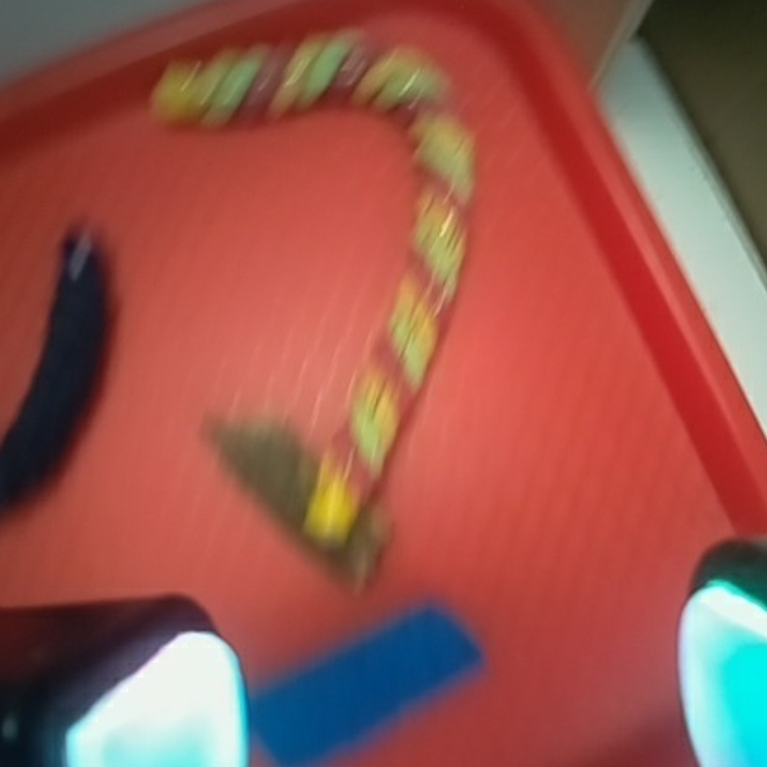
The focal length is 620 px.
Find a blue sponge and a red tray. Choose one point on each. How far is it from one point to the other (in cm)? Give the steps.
Blue sponge: pixel (362, 691), depth ≈ 19.6 cm
Red tray: pixel (538, 524), depth ≈ 21.1 cm
Difference in the image plane ≈ 7.8 cm
Depth difference = 21.1 - 19.6 = 1.5 cm
Straight-line distance = sqrt(difference in the image plane^2 + depth difference^2) = sqrt(7.8^2 + 1.5^2) = 7.9 cm
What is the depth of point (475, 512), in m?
0.208
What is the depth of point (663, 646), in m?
0.210
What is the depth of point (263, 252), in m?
0.210
